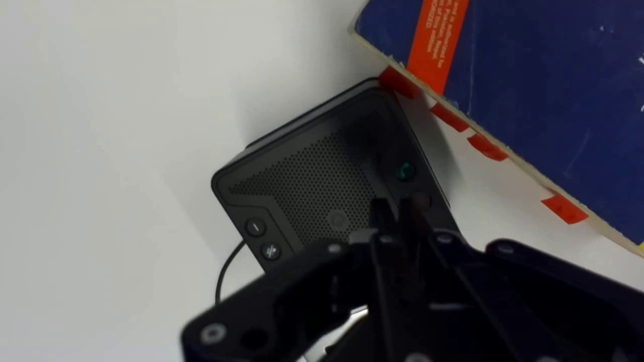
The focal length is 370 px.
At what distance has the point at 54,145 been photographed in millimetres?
297

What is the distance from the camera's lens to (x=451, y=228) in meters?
0.213

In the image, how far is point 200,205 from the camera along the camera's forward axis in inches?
11.79

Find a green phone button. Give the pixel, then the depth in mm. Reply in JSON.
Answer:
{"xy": [405, 171], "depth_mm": 208}

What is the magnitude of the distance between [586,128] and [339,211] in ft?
0.498

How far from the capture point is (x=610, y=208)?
22.3cm

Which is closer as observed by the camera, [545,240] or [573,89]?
[573,89]

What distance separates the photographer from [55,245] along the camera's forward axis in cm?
32.7

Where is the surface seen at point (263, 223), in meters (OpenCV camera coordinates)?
(-0.037, 0.025, 0.223)

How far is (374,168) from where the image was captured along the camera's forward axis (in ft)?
0.685

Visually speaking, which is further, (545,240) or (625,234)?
(545,240)

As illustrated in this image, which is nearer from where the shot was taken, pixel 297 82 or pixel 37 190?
pixel 297 82

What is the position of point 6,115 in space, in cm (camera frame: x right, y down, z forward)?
(-25.3, -5.3, 29.4)

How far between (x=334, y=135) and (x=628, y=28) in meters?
0.168

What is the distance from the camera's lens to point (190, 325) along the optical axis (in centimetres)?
8.8

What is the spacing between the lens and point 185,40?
0.854 feet

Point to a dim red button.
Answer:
(421, 200)

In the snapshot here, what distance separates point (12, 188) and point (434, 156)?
13.77 inches

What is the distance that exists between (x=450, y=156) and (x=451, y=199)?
0.112ft
